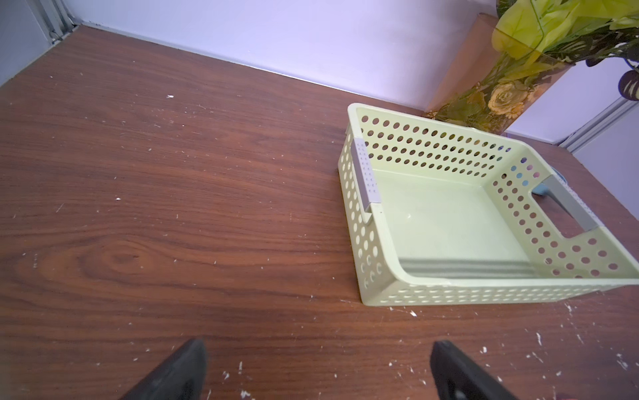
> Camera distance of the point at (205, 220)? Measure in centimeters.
Depth: 23.3 centimeters.
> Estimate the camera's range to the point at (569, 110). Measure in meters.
Maybe 0.604 meters.
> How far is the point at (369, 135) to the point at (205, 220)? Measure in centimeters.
22.8 centimeters
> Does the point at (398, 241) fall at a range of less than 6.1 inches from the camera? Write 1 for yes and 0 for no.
0
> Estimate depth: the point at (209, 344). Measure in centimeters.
Around 17.5 centimeters.
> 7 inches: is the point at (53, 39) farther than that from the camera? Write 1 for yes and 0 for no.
1
